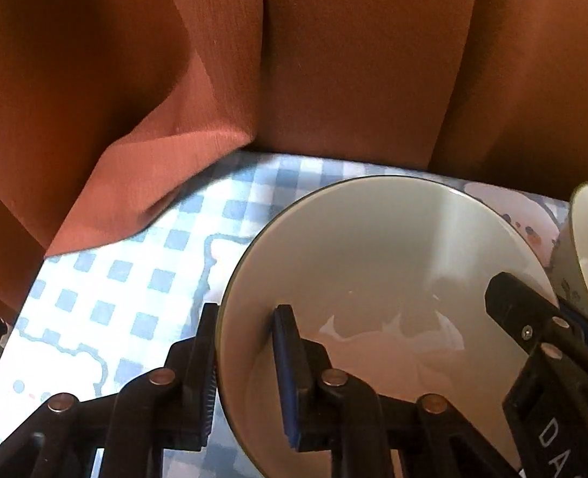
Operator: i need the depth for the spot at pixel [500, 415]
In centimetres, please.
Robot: Close to 9.7 centimetres.
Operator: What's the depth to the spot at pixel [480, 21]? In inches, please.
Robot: It's roughly 5.1 inches from the lens.
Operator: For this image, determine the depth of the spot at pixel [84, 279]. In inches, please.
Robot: 7.0 inches.
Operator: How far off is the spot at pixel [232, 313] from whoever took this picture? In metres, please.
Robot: Maybe 0.100 metres.
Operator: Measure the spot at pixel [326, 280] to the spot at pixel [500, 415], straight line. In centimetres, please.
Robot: The distance is about 9.4 centimetres.
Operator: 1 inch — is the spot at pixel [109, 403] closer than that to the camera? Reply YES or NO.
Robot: NO.
